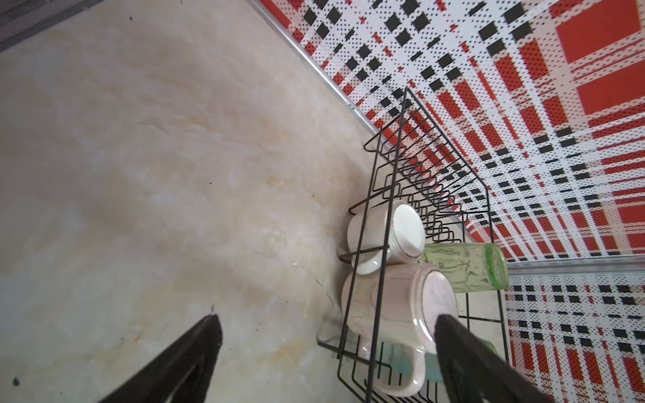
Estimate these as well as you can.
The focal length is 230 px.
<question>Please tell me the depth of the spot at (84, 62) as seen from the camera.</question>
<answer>roughly 22.1 cm</answer>
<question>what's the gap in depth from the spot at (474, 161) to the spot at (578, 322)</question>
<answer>roughly 8.7 cm</answer>
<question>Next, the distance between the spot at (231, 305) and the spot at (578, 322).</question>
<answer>roughly 95.3 cm</answer>
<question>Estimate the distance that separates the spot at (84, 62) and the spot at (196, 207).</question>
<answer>roughly 16.4 cm</answer>
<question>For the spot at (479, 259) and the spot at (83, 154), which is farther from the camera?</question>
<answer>the spot at (479, 259)</answer>
